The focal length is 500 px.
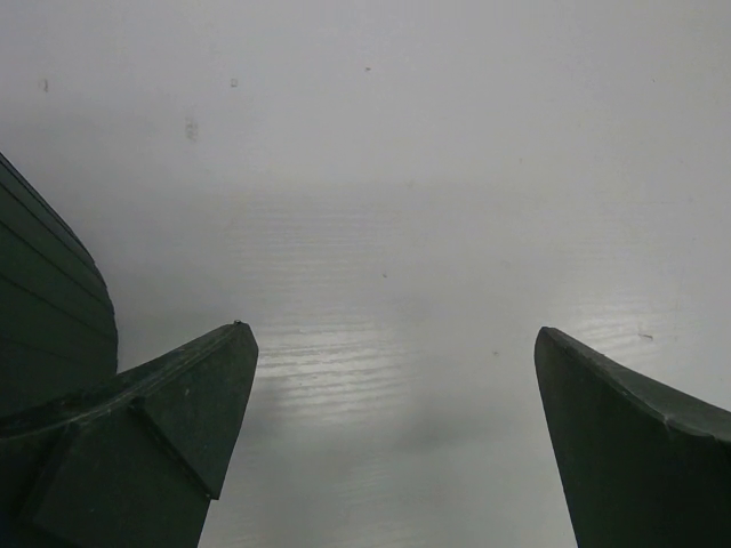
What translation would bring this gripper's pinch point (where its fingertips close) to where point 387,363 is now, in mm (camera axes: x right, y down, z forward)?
(3, 26, 96)

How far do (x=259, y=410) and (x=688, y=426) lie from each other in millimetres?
194

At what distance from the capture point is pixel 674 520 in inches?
2.57

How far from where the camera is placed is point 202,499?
0.384 ft

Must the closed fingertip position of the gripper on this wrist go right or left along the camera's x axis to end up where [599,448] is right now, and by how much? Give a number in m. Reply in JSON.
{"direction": "right", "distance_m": 0.037}

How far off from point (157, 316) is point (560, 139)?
246 mm

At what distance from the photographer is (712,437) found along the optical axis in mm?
61

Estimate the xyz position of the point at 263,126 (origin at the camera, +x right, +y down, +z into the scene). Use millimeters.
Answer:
(-55, -80, 275)

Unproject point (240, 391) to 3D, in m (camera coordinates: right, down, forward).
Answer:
(-0.034, 0.032, 0.140)

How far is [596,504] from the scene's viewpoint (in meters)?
0.094

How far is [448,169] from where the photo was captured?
0.280 meters

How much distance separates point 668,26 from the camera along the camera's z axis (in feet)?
1.094

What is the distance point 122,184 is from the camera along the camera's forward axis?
0.257m

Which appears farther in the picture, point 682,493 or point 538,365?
point 538,365

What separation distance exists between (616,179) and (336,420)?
0.217 m

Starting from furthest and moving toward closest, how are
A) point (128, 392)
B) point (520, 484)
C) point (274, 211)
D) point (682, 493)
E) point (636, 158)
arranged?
point (636, 158) → point (274, 211) → point (520, 484) → point (128, 392) → point (682, 493)

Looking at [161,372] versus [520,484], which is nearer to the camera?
[161,372]

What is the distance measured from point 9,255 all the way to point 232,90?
0.575 ft

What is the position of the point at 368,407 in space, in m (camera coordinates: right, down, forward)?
(0.002, 0.064, 0.238)

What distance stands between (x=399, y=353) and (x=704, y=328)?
180 millimetres

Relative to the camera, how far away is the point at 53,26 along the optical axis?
278 millimetres

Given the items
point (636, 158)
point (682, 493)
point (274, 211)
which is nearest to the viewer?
point (682, 493)

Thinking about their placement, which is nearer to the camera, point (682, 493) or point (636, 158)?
point (682, 493)

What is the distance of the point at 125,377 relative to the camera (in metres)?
0.104

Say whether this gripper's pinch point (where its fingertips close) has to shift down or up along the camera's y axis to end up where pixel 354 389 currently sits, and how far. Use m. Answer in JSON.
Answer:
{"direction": "down", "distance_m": 0.038}

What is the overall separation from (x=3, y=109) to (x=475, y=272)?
0.826 ft

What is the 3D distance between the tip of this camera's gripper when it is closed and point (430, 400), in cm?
10.5
